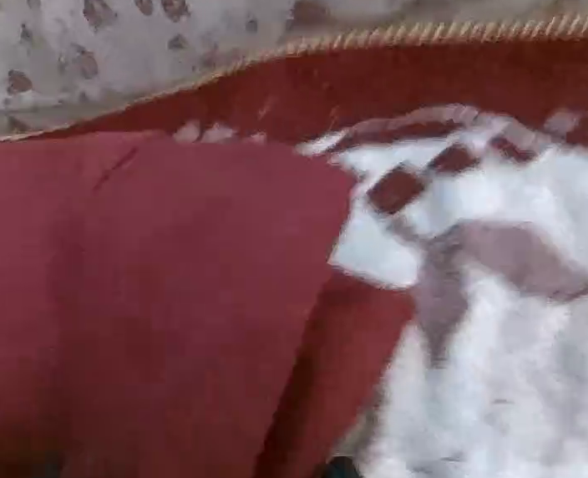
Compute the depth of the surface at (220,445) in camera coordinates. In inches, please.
4.1 inches

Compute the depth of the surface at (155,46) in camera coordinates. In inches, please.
14.0 inches

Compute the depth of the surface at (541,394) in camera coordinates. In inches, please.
5.5 inches

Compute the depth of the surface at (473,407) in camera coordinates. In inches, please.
5.6 inches

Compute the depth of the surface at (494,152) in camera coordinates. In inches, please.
8.4 inches

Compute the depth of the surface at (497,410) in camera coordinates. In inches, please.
5.5 inches

